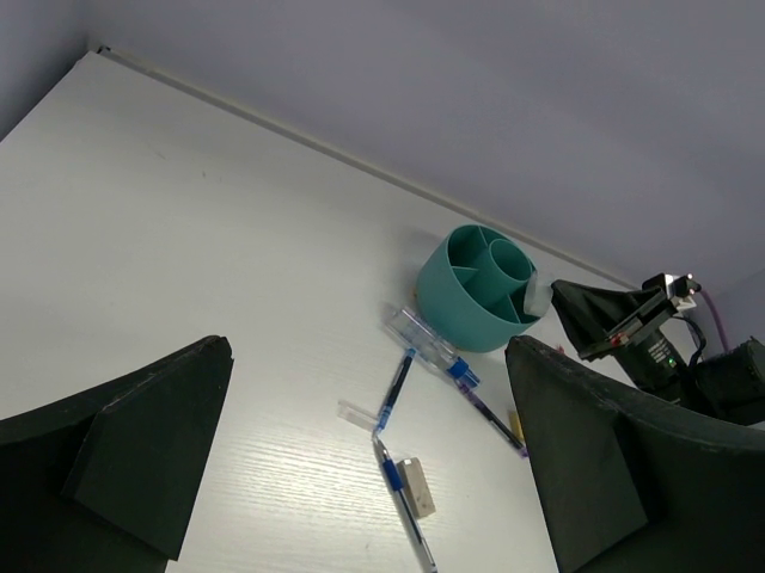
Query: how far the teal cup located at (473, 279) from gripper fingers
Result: 41.9 cm
